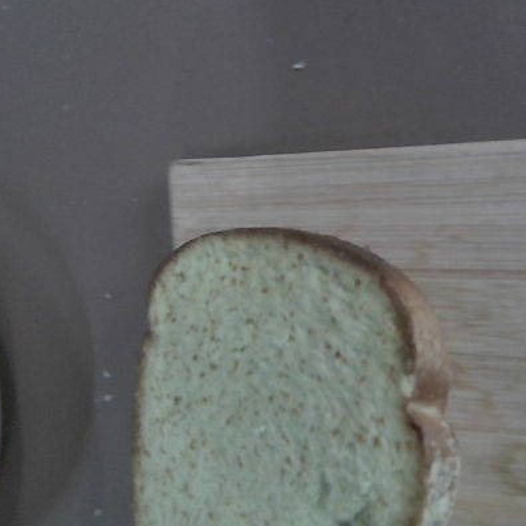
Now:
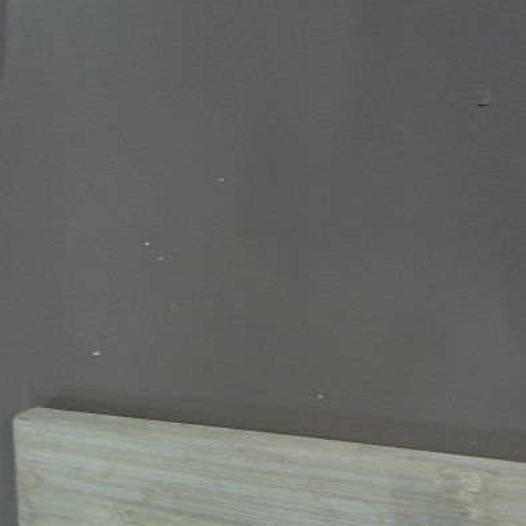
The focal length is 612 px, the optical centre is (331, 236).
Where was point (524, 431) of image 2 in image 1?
out of view
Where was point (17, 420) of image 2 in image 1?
[178, 169]
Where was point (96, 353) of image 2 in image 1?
[299, 66]
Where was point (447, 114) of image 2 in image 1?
out of view
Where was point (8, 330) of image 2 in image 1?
[147, 58]
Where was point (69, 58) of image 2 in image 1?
out of view
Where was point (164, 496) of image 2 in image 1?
[452, 247]
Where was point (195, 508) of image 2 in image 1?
[512, 258]
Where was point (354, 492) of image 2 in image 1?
out of view
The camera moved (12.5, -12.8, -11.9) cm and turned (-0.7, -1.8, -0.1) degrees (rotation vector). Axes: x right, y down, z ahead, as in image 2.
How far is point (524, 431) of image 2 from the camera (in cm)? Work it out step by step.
In image 1: out of view, so can't triangulate
Depth by eye: about 26.0 cm
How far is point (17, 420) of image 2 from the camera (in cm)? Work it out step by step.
In image 1: (178, 169)
Lens distortion: small
Without the rotation = (178, 169) rotated by (0.7, 1.8, 0.1) degrees = (198, 162)
Disparity in y = 162 - 420 = -258 px
Pixels from centre = 162 - 236 = -74 px
Depth = (focal length * move down - pixels from centre * move ahead) / disparity = (612 * (-12.8) - (-74) * (-11.9)) / (-258) = (-7833.6 - 880.6) / (-258) = -8714.2 / (-258) = 33.8 cm
